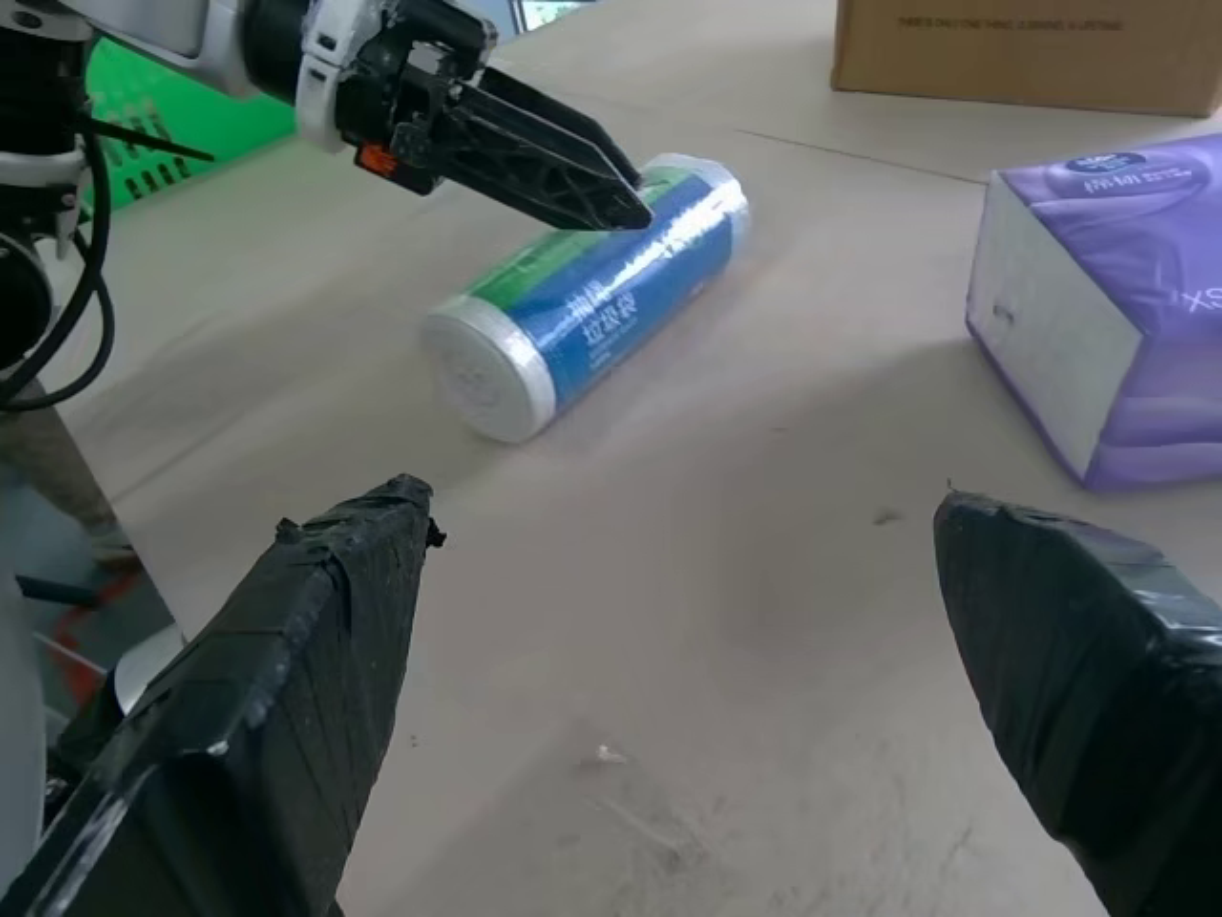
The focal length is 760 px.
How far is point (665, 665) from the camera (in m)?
0.21
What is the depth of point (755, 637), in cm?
20.7
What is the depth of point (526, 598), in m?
0.23
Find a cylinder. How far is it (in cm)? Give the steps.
Position in the image: (573, 304)
Opposite edges: (547, 238), (638, 346)
Span in pixels = sqrt((638 - 547)^2 + (346 - 238)^2) = 141 px
Actual span: about 5.3 cm
Depth = focal length * actual span / span in pixels = 760 * 5.3 / 141 = 28.6 cm
